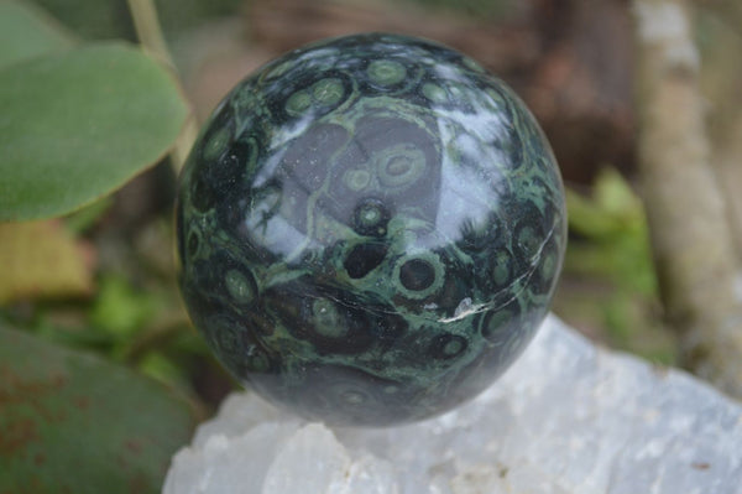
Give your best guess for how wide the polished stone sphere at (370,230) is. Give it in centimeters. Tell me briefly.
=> The true width of the polished stone sphere at (370,230) is 6.0 cm.
